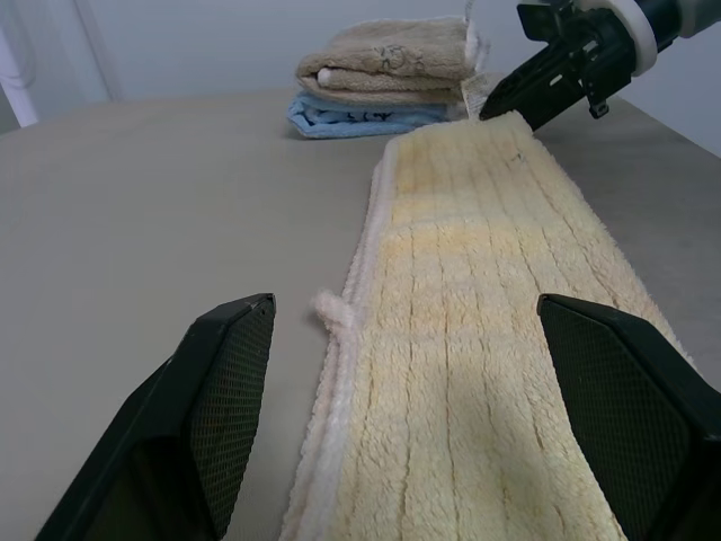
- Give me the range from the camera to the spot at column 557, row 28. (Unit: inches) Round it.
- The spot at column 557, row 28 sits about 13 inches away.
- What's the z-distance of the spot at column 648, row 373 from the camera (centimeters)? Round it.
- 7 centimeters, roughly.
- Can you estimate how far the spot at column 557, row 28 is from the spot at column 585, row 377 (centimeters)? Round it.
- I'd say 33 centimeters.
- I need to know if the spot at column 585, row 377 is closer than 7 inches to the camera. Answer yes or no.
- Yes
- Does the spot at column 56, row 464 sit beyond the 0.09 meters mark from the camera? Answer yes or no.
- Yes
